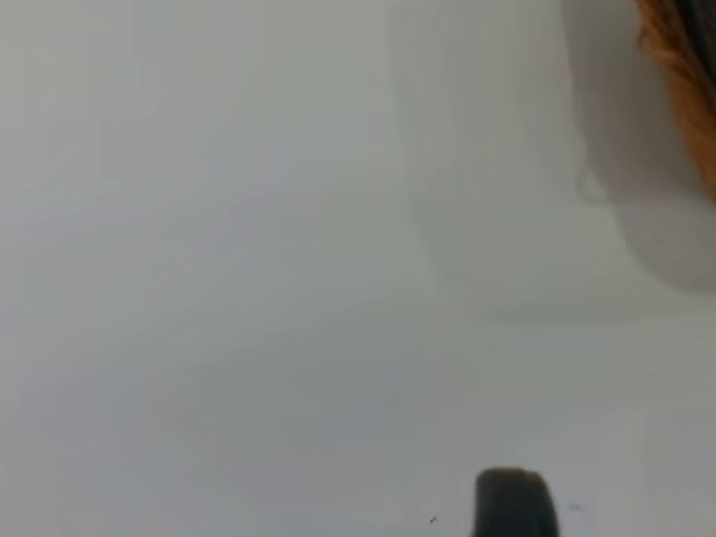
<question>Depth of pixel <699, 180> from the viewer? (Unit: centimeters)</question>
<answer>56.4cm</answer>
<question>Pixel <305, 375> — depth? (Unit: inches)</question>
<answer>20.7in</answer>
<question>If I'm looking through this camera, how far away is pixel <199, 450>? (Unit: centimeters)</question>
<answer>50.9cm</answer>
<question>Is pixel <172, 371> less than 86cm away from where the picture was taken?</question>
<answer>Yes</answer>
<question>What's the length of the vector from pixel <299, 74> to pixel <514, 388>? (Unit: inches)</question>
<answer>8.0in</answer>
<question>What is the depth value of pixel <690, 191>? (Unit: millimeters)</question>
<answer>563mm</answer>
